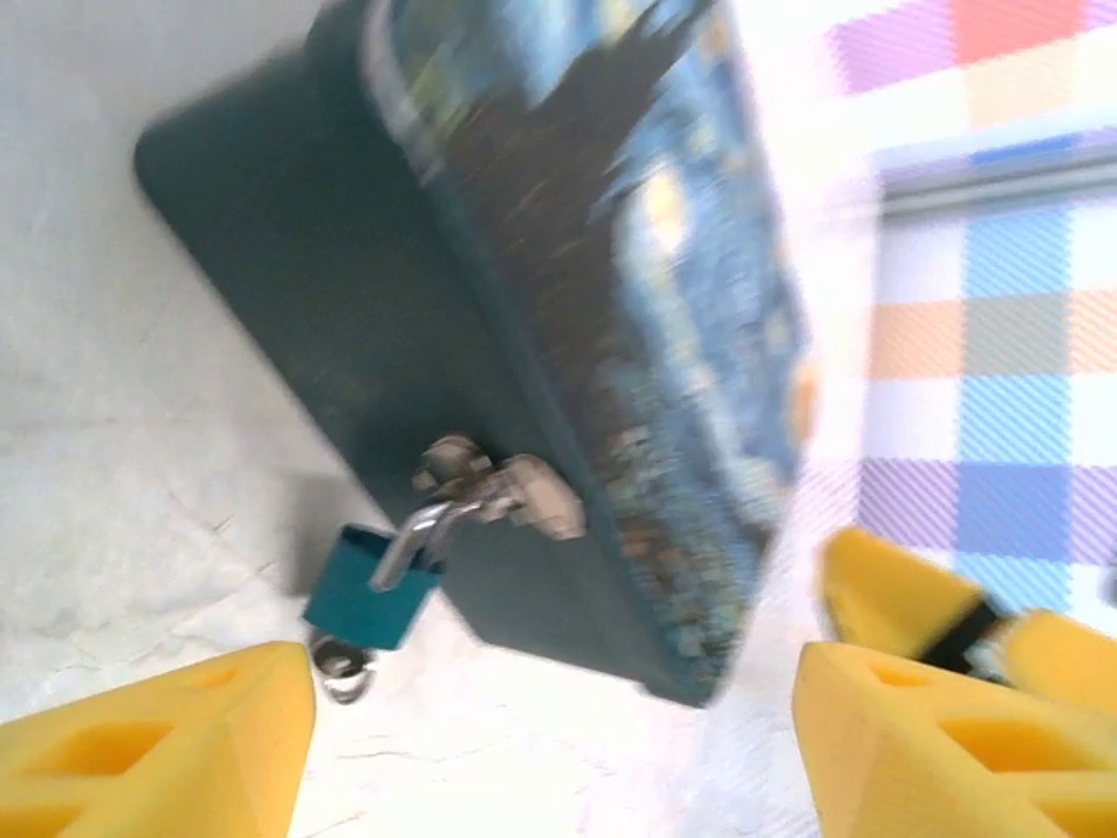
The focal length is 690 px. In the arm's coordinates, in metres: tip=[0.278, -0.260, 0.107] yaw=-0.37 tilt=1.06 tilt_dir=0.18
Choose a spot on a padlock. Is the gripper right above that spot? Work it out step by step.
Padlock: at (372, 589)
Where the gripper would land: (195, 599)
Error right in the picture ≈ 0.024 m
Error up in the picture ≈ 0.001 m
Picture right, in the arm's axes = (cos(yaw), sin(yaw)) = (cos(-0.37), sin(-0.37)) = (0.932, -0.362)
Picture up, in the arm's axes = (-sin(yaw), cos(yaw)) = (0.362, 0.932)
Move = error right · picture right + error up · picture up = 0.024 · (0.932, -0.362) + 0.001 · (0.362, 0.932) = (0.023, -0.008) m
Goal = tip + move = (0.278, -0.260) + (0.023, -0.008) = (0.301, -0.268) m
Distance to move = √(0.023² + (-0.008)²) = 0.024 m
Lined up (within 0.02 m)? 0.024 ≥ 0.02, so no
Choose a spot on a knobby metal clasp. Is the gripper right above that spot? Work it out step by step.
Knobby metal clasp: at (503, 491)
Where the gripper would land: (195, 599)
Error right in the picture ≈ 0.029 m
Error up in the picture ≈ 0.023 m
Picture right, in the arm's axes = (cos(yaw), sin(yaw)) = (cos(-0.37), sin(-0.37)) = (0.932, -0.362)
Picture up, in the arm's axes = (-sin(yaw), cos(yaw)) = (0.362, 0.932)
Move = error right · picture right + error up · picture up = 0.029 · (0.932, -0.362) + 0.023 · (0.362, 0.932) = (0.035, 0.011) m
Goal = tip + move = (0.278, -0.260) + (0.035, 0.011) = (0.313, -0.249) m
Distance to move = √(0.035² + 0.011²) = 0.037 m
Lined up (within 0.02 m)? 0.037 ≥ 0.02, so no
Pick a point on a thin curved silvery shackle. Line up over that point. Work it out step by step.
Thin curved silvery shackle: at (409, 535)
Where the gripper would land: (195, 599)
Error right in the picture ≈ 0.023 m
Error up in the picture ≈ 0.013 m
Picture right, in the arm's axes = (cos(yaw), sin(yaw)) = (cos(-0.37), sin(-0.37)) = (0.932, -0.362)
Picture up, in the arm's axes = (-sin(yaw), cos(yaw)) = (0.362, 0.932)
Move = error right · picture right + error up · picture up = 0.023 · (0.932, -0.362) + 0.013 · (0.362, 0.932) = (0.026, 0.004) m
Goal = tip + move = (0.278, -0.260) + (0.026, 0.004) = (0.304, -0.256) m
Distance to move = √(0.026² + 0.004²) = 0.026 m
Lined up to begin with (within 0.02 m)? 0.026 ≥ 0.02, so no
